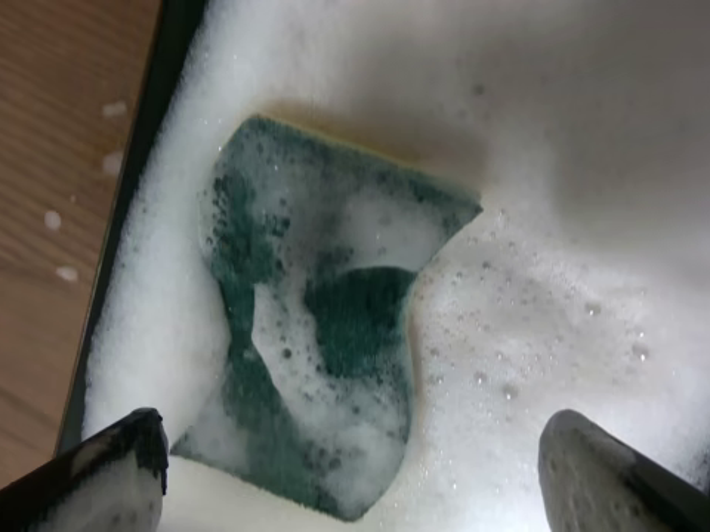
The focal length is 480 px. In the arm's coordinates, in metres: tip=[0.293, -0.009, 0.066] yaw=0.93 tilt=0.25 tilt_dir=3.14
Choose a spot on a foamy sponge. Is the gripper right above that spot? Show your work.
Foamy sponge: at (333, 220)
Going straight down, the gripper lands at: (377, 338)
Error right in the image ≈ -0.012 m
Error up in the image ≈ 0.035 m
Image right, in the arm's axes = (cos(yaw), sin(yaw)) = (cos(0.93), sin(0.93)) = (0.598, 0.802)
Image up, in the arm's axes = (-sin(yaw), cos(yaw)) = (-0.802, 0.598)
Move = error right × image right + error up × image up = -0.012 × (0.598, 0.802) + 0.035 × (-0.802, 0.598) = (-0.035, 0.011) m
Target = tip + move = (0.293, -0.009) + (-0.035, 0.011) = (0.258, 0.002) m
Length of the move = √((-0.035)² + 0.011²) = 0.037 m
Lined up (within 0.02 m)? 0.037 ≥ 0.02, so no
